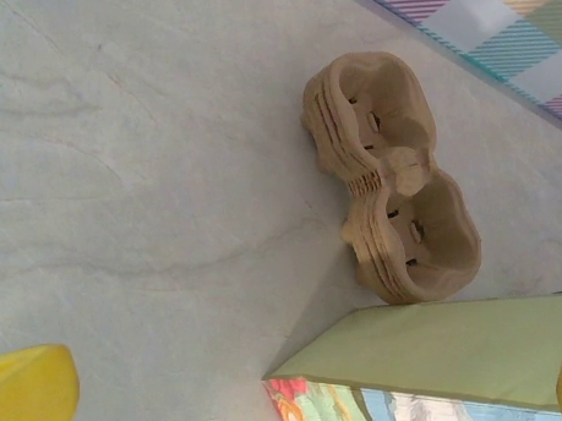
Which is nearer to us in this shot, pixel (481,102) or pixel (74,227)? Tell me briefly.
pixel (74,227)
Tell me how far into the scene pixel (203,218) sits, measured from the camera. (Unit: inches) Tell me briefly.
Around 14.9 in.
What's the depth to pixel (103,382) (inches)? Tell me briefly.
Its depth is about 12.6 in.
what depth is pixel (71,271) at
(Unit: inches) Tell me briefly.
Roughly 12.8 in.
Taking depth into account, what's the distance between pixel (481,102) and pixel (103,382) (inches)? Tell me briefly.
I'd say 21.2 in.
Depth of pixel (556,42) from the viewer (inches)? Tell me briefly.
Looks like 23.2 in.
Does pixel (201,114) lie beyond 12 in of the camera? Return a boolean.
true
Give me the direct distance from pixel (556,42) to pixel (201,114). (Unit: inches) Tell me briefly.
Best guess: 19.1 in.
